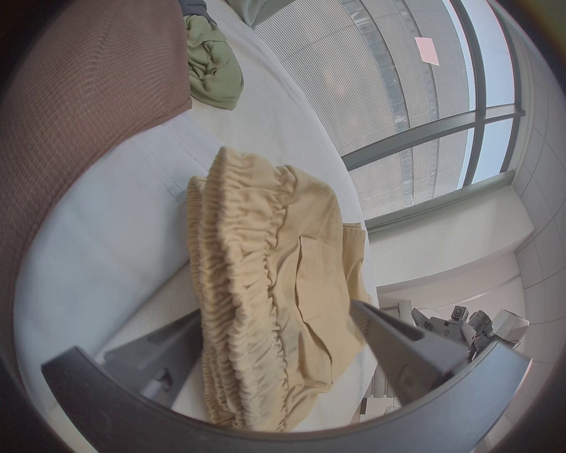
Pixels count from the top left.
(1) Please report the distance between the lens and the point at x=178, y=248.
Solution: 0.071 metres.
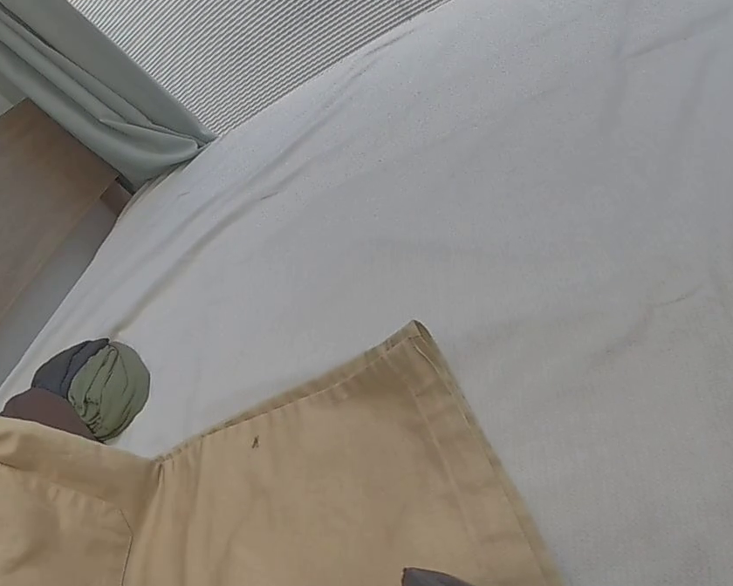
(2) Please report the distance between the lens and the point at x=532, y=289.
Solution: 0.302 metres.
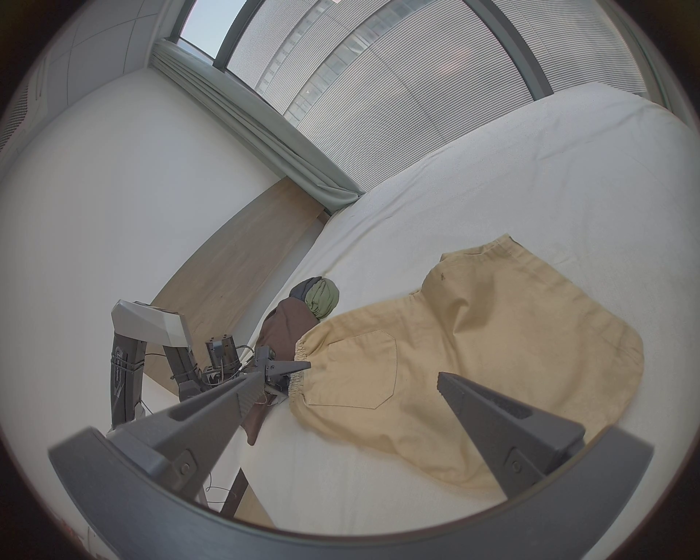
(3) Please report the distance between the lens and the point at x=464, y=347.
Solution: 0.181 metres.
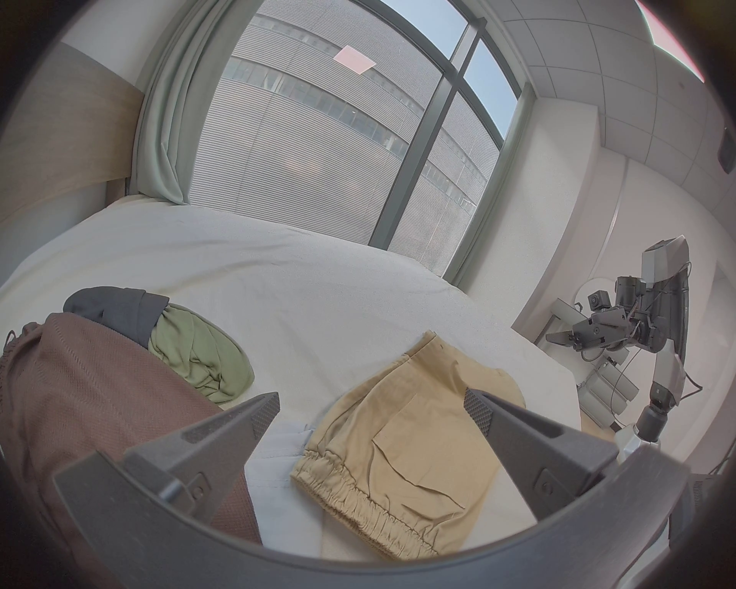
(4) Please report the distance between the lens and the point at x=205, y=347.
Solution: 0.181 metres.
